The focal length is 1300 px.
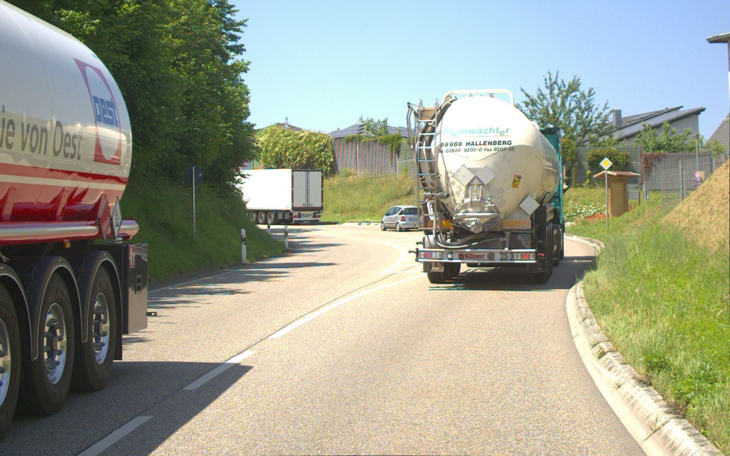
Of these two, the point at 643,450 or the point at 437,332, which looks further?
the point at 437,332

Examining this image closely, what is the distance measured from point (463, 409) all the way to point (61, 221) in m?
3.49

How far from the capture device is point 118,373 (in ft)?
36.6

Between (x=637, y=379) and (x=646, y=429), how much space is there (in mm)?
1870

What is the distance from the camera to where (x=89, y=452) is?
26.8 ft

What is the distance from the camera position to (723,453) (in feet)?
23.6

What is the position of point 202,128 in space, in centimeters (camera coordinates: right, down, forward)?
(-554, -325, 4502)

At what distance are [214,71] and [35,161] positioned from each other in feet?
137

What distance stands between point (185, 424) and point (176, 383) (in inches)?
89.1

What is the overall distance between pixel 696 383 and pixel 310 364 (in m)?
4.63

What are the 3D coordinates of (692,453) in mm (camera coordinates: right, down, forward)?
(1866, 1295, 7378)

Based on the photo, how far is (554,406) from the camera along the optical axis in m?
10.0

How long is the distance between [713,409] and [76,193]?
17.1ft

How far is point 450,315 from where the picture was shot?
754 inches

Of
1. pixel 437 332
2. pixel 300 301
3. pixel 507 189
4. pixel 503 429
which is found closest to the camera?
pixel 503 429

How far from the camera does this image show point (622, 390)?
1025cm

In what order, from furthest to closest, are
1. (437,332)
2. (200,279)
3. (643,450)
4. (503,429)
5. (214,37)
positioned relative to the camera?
1. (214,37)
2. (200,279)
3. (437,332)
4. (503,429)
5. (643,450)

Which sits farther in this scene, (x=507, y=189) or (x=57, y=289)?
(x=507, y=189)

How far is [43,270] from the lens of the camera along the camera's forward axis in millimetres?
9089

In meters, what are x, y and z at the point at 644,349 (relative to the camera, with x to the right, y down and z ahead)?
(2.51, 1.12, 11.63)

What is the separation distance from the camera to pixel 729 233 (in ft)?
70.4

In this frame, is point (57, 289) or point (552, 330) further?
point (552, 330)

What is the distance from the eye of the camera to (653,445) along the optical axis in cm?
810
